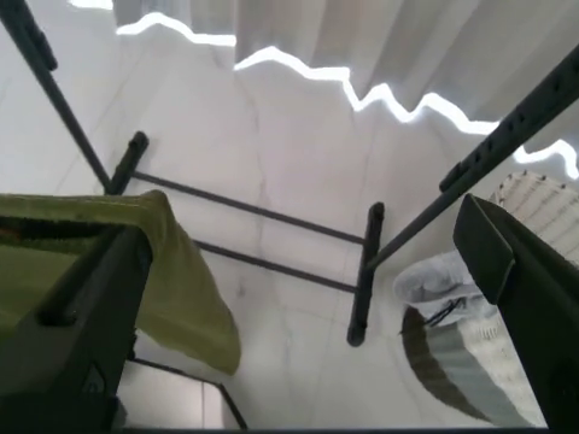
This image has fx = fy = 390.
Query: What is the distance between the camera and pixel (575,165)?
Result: 52 in
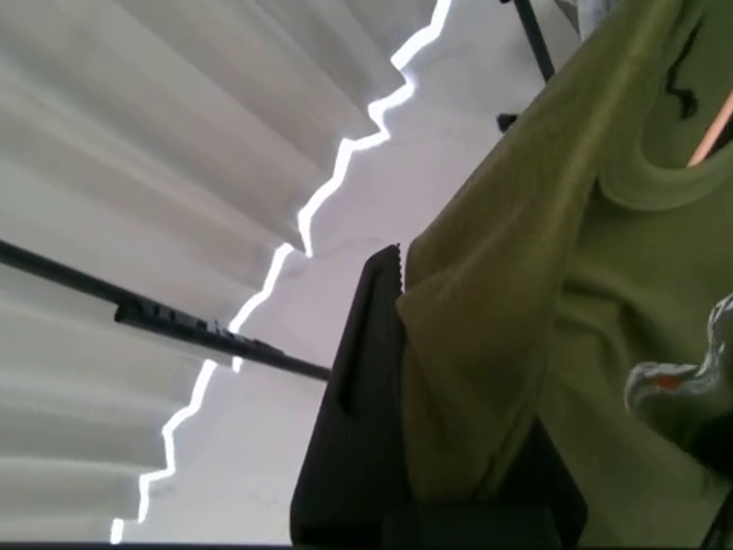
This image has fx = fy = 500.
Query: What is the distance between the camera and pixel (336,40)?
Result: 54 in
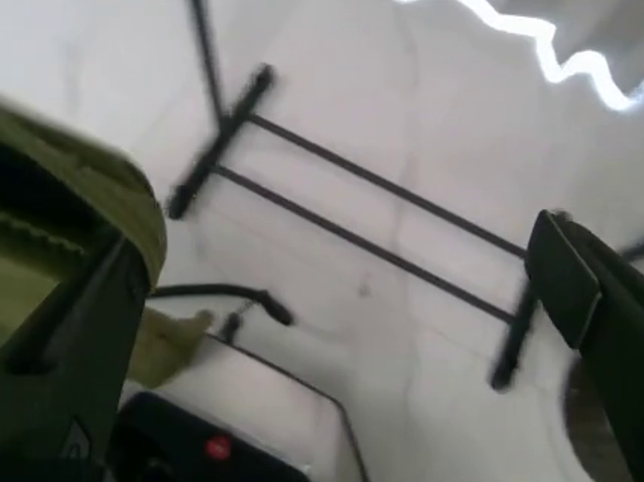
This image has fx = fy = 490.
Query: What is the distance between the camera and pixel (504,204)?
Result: 42 in
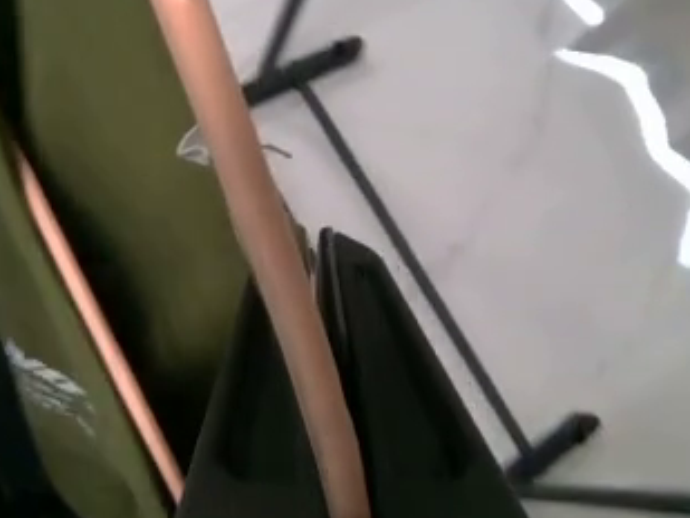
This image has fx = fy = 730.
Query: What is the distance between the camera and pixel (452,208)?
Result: 48 in
